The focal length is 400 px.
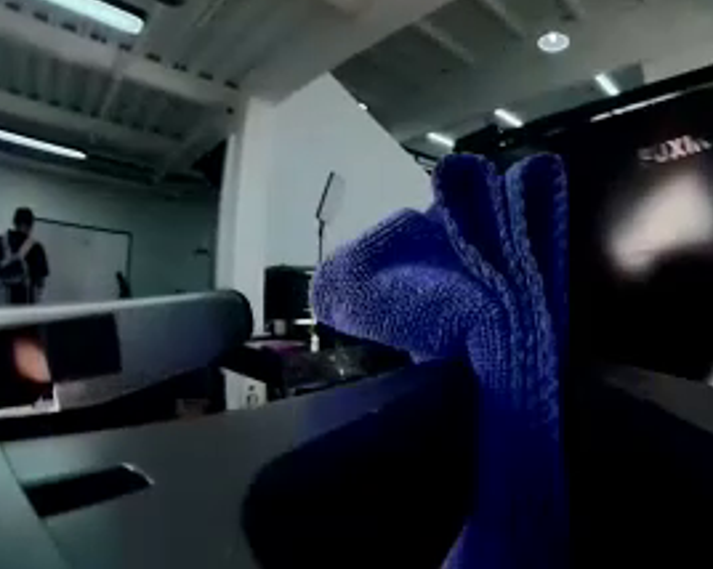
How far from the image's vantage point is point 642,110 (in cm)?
21.2

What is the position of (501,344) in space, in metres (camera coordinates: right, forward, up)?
(0.031, 0.088, -0.014)

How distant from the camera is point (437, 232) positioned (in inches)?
4.12

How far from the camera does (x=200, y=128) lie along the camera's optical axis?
4124 millimetres

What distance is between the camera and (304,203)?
12.169 feet

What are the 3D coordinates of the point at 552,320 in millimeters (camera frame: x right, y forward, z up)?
(42, 85, -10)

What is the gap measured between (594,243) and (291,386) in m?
1.916

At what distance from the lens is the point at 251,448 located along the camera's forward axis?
0.248 feet

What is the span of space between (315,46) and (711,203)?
9.297ft

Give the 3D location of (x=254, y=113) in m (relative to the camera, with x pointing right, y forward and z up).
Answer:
(-0.931, 3.342, 1.373)

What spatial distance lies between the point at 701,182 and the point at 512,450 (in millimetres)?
226

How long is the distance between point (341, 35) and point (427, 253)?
2.672m

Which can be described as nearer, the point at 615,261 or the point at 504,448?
the point at 504,448

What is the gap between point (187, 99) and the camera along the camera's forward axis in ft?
10.826

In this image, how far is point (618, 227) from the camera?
0.239 meters

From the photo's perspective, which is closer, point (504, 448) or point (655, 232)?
point (504, 448)

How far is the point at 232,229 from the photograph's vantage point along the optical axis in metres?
3.431

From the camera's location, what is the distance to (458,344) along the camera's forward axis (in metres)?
0.098

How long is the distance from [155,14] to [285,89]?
1089 mm
